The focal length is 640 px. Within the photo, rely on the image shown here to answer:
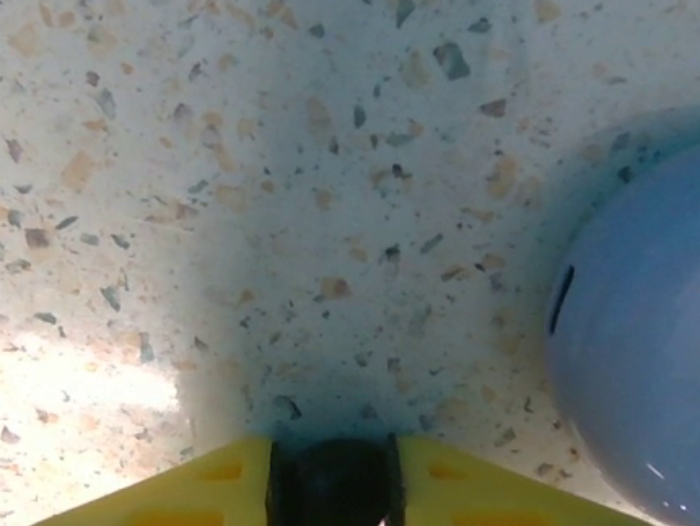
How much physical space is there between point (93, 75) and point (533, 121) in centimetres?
5.4

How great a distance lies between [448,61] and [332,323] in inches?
1.46

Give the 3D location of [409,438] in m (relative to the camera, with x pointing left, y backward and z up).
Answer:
(-0.008, -0.089, -0.024)

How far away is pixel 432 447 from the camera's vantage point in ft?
0.28

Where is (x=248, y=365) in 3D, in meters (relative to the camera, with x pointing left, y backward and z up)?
(0.014, -0.090, -0.014)

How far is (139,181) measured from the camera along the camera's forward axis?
0.08 m

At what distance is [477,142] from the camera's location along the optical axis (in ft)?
0.26

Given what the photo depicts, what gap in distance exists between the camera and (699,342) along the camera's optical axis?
6.7 centimetres

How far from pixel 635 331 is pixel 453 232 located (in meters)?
0.03

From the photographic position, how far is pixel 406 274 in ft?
0.28

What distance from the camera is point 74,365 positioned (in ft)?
0.30

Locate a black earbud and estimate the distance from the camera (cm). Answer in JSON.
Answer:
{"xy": [339, 489], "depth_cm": 8.8}

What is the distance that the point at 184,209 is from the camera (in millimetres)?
82

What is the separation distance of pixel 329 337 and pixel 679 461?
44 mm

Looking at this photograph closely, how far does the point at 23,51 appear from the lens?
7.6cm

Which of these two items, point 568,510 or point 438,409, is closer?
point 568,510

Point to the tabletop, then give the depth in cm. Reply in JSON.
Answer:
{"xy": [46, 82], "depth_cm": 7.7}

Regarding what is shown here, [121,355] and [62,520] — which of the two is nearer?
[62,520]
